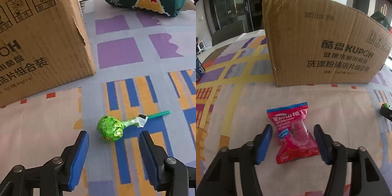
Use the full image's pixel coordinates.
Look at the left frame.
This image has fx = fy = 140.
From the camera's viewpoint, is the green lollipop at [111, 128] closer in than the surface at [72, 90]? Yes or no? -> Yes.
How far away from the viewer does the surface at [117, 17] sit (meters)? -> 0.252
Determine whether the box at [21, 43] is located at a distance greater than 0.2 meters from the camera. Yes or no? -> No.
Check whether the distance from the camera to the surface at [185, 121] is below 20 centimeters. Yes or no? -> Yes.
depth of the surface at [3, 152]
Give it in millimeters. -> 152
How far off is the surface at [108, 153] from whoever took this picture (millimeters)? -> 128
